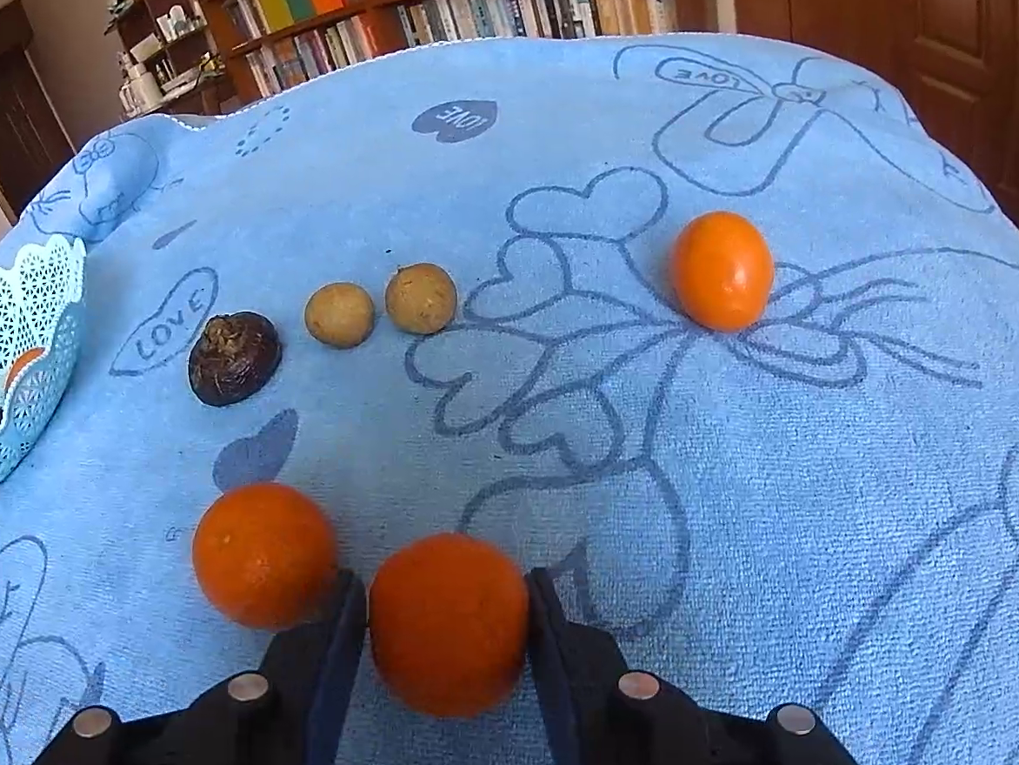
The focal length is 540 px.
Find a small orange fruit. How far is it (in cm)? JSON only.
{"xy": [449, 602], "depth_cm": 9.8}
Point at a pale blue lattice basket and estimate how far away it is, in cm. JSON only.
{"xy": [24, 307], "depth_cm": 28.4}
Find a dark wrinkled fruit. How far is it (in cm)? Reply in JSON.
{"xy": [237, 351], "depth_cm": 18.9}
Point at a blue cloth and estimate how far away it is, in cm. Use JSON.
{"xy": [870, 504], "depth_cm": 11.1}
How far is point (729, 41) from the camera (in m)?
0.304
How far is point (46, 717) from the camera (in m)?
0.129
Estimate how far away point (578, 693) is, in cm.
7.6
